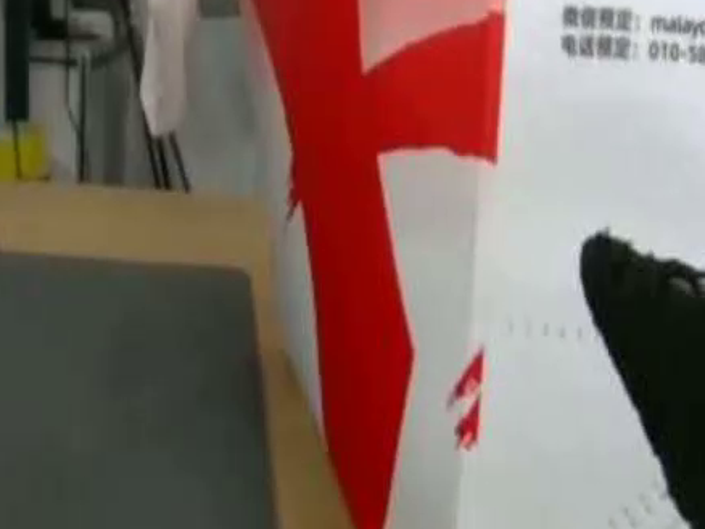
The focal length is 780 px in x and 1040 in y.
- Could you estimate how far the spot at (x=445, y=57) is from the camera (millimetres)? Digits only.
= 233
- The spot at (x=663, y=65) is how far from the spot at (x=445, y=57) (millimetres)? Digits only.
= 59
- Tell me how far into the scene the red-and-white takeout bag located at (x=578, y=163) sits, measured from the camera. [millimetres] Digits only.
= 232
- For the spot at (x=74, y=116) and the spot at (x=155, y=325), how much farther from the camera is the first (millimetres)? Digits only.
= 1384
